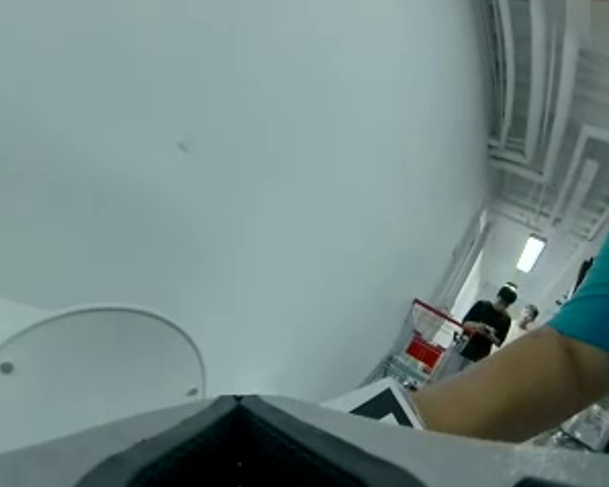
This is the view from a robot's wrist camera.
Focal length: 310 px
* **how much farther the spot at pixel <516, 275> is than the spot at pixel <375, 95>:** 356 centimeters
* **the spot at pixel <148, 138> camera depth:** 46 centimeters
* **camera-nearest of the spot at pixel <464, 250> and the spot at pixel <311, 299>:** the spot at pixel <311, 299>
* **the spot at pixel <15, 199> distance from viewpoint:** 33 centimeters
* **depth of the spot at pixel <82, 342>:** 28 centimeters
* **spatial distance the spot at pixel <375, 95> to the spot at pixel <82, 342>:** 97 centimeters
